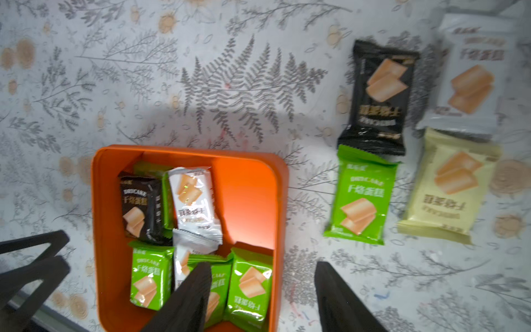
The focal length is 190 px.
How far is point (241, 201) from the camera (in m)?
0.204
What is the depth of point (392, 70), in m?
0.150
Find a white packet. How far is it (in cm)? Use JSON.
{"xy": [478, 38], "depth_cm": 13.4}
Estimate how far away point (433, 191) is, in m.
0.152
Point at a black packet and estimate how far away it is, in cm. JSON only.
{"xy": [371, 133], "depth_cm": 15.8}
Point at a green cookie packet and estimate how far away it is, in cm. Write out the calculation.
Location: (366, 178)
Edge pixels: (354, 239), (368, 152)
Apparent size = √((368 − 354)² + (239 − 152)²) = 88 px
True size ≈ 7.5 cm
Depth = focal length × true size / apparent size = 190 × 7.5 / 88 = 16.2 cm
